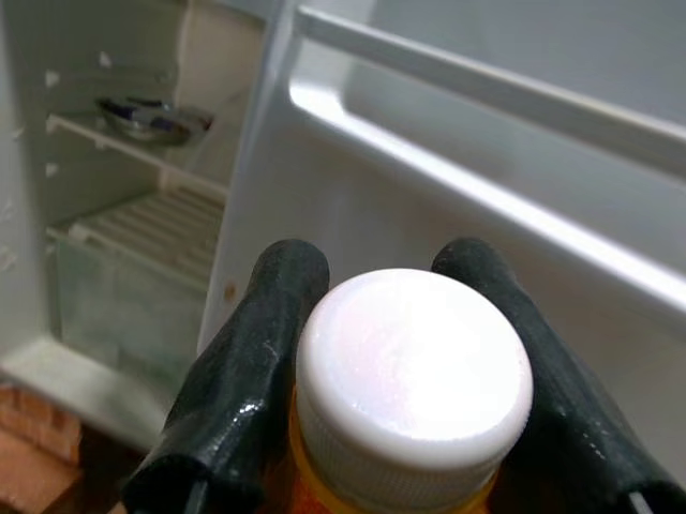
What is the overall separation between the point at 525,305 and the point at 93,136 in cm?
65.0

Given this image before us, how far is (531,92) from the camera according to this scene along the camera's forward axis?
166 mm

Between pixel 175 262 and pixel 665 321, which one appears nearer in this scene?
pixel 665 321

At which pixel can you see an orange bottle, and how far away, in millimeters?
(402, 449), 51 millimeters

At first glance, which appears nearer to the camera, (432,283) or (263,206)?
(432,283)

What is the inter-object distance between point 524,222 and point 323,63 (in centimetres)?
13.3

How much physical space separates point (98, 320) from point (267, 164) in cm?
59.8

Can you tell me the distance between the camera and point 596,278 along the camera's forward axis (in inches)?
6.12

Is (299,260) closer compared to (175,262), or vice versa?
(299,260)

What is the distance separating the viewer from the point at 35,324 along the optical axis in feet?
2.35

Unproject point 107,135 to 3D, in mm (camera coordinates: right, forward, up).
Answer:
(-316, 586, 159)

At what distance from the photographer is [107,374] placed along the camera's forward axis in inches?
29.02

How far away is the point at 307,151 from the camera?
0.789 ft

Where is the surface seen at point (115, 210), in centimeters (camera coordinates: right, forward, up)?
(-37.5, 71.9, 7.1)

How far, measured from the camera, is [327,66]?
227mm

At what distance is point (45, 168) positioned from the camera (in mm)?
615

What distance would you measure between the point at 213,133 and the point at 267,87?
1.428 feet

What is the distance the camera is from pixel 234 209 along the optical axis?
28.3cm
